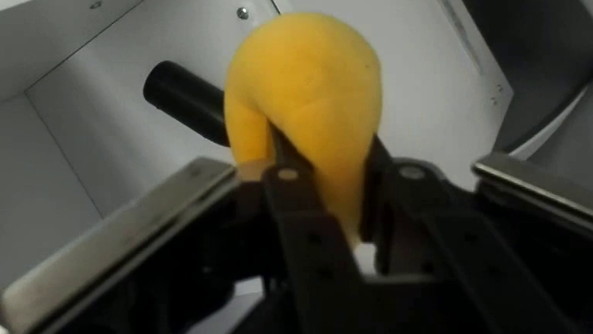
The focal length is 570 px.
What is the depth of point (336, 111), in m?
0.143
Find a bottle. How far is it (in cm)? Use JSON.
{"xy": [187, 101], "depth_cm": 38.7}
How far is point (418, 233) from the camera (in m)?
0.107
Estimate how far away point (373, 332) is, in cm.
7.5
